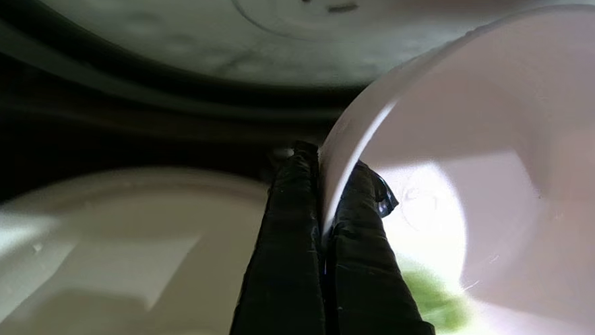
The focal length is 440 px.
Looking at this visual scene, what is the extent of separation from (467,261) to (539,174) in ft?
0.145

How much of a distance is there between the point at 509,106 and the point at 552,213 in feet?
0.166

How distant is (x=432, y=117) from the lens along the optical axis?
165mm

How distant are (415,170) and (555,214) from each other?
6.2cm

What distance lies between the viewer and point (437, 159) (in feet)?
0.567

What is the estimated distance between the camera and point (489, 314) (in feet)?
0.608

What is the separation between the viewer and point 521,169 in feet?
0.586

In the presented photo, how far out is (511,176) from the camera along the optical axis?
179 millimetres

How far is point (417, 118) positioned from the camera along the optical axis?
0.164m

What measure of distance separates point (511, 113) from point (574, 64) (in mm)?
27

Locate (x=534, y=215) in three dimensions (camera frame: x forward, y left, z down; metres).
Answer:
(0.184, -0.095, 0.020)

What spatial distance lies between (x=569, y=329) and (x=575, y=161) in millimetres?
65

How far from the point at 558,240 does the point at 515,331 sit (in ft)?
0.133

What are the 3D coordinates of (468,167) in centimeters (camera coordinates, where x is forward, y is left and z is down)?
(17.6, -6.6, 0.0)

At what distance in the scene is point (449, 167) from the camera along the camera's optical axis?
0.573ft

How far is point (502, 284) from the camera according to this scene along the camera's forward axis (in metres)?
0.187

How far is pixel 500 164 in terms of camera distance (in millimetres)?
177

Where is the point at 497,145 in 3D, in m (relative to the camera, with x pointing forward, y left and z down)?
(0.174, -0.076, -0.008)
